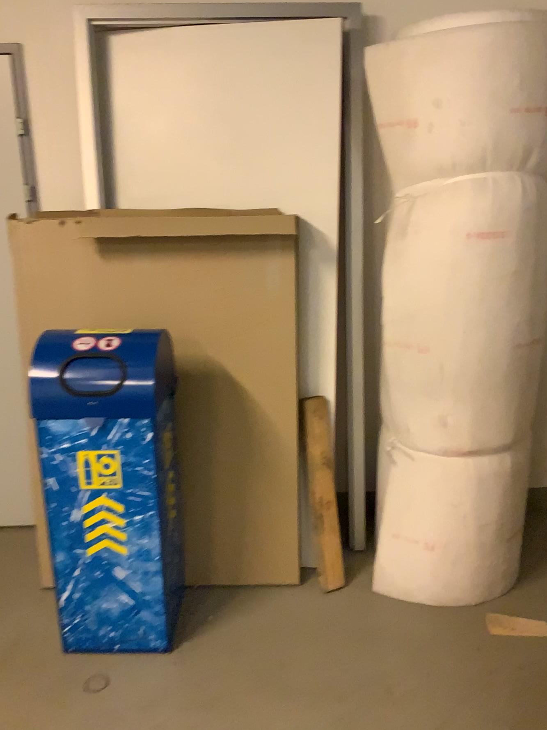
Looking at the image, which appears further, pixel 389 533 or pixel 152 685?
pixel 389 533

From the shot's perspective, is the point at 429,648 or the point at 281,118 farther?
the point at 281,118

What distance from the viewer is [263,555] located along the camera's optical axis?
2.55m

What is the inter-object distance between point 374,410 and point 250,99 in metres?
1.42

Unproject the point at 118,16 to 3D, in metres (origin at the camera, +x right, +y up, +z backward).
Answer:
(-0.56, 1.26, -2.37)

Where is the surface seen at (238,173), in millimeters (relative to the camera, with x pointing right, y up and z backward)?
(-131, 716, -2454)

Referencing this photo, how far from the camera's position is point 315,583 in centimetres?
258

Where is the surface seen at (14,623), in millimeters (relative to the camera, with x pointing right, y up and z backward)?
(-938, -932, -2365)

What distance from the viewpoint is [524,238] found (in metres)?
2.10

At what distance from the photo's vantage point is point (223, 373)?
242cm

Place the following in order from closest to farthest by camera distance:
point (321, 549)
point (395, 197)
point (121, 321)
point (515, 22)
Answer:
point (515, 22) → point (395, 197) → point (121, 321) → point (321, 549)

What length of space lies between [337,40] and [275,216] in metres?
0.67

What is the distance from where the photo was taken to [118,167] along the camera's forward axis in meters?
2.51

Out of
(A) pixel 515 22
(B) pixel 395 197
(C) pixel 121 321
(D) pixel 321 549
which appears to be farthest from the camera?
(D) pixel 321 549

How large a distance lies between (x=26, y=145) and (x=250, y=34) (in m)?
0.97

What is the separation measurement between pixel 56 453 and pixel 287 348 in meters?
0.89

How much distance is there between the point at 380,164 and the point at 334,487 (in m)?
1.40

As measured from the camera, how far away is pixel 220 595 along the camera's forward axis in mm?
2523

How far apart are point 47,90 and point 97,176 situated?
1.31 ft

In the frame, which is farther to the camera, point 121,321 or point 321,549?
point 321,549

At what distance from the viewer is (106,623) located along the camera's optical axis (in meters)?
2.17

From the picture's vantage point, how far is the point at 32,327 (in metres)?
2.39

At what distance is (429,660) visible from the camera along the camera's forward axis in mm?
2160
